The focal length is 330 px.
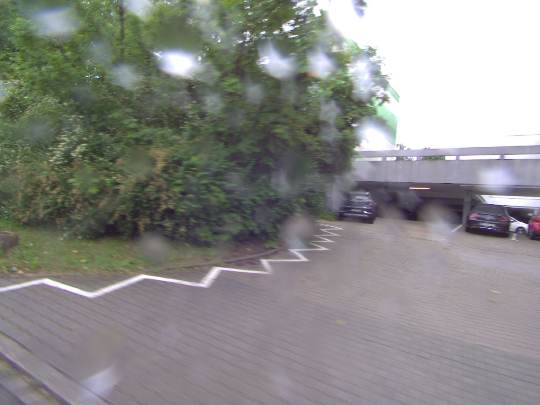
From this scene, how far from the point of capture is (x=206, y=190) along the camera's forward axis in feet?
21.4

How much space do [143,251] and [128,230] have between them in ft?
3.06

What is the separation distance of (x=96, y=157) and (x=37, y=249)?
2.05 metres

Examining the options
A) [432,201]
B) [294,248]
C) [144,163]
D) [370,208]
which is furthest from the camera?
[432,201]

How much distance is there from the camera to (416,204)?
130 feet

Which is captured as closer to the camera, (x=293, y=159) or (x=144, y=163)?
(x=144, y=163)

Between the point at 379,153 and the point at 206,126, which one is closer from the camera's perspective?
the point at 206,126

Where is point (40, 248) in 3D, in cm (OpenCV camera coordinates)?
(-425, 82, 612)

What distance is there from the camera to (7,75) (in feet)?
21.5

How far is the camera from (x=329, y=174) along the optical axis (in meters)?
10.9

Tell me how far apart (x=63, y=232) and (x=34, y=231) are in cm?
76

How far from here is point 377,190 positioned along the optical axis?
93.7 feet

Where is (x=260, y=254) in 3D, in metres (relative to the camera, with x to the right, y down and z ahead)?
(-0.22, 1.12, 7.36)

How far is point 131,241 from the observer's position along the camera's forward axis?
6.90 m

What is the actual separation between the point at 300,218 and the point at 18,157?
23.4ft

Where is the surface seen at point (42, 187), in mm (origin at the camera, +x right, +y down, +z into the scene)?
(-4933, -314, 7194)

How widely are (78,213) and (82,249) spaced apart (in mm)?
858

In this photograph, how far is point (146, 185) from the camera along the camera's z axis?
605 centimetres

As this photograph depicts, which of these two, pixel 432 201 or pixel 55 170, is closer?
pixel 55 170

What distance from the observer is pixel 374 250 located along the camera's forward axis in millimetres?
9034

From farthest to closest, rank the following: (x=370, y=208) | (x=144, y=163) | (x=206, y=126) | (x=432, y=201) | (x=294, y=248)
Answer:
(x=432, y=201), (x=370, y=208), (x=294, y=248), (x=206, y=126), (x=144, y=163)

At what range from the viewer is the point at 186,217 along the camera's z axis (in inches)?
254

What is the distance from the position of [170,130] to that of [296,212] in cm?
353
